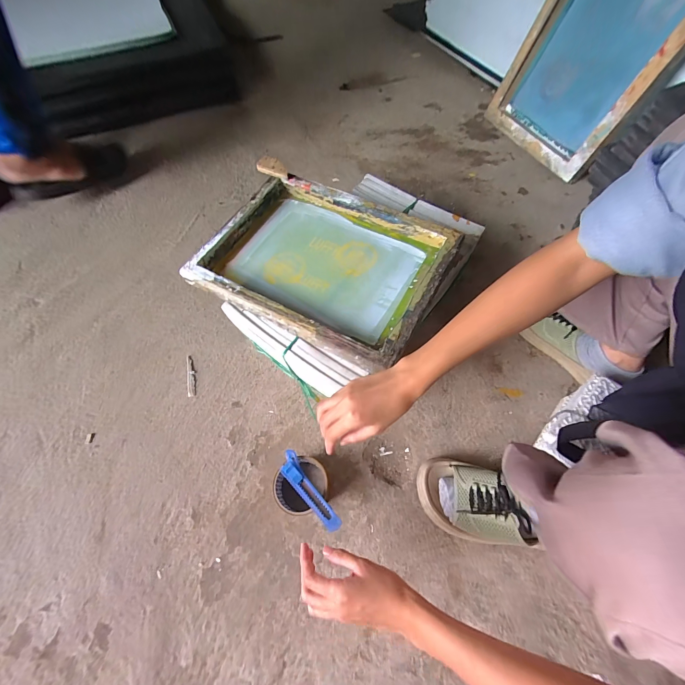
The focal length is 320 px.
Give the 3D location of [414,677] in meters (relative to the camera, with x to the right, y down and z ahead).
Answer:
(0.094, 0.437, 0.411)

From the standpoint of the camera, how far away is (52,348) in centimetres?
65.4

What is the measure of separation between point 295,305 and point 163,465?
358 mm

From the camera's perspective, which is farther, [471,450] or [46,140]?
[46,140]

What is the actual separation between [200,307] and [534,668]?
28.72 inches

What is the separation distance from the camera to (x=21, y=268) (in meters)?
0.759

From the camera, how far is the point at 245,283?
0.548 metres

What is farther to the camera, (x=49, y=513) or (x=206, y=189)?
(x=206, y=189)

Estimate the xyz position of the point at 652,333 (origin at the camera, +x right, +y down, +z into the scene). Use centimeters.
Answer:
(45.5, -1.3, 46.3)

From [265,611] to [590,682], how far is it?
384 millimetres

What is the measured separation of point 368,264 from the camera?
559 mm

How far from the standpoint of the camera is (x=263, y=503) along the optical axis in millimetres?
517

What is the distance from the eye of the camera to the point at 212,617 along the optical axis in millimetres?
448

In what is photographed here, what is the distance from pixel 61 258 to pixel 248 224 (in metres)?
0.534

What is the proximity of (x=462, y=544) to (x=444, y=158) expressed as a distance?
1005 millimetres

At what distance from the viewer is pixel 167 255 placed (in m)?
0.772

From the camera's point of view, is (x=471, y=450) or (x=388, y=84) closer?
(x=471, y=450)

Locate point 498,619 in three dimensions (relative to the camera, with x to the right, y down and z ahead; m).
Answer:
(0.216, 0.383, 0.435)

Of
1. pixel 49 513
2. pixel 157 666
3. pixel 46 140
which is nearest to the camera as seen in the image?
pixel 157 666

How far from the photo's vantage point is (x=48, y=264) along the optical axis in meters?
0.763

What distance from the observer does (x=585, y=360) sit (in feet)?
1.839

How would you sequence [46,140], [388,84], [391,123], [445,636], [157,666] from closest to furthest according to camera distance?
[445,636] < [157,666] < [46,140] < [391,123] < [388,84]

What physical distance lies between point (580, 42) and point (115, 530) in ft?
5.078
